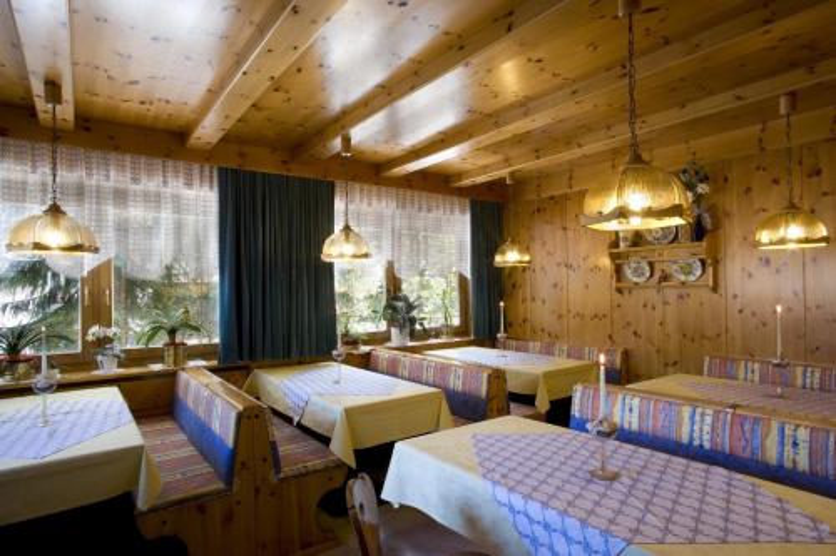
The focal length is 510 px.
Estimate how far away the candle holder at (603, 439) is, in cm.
167.1
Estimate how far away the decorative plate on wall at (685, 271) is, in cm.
443.4
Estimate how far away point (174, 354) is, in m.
3.699
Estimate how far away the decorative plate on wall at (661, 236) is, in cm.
454.3
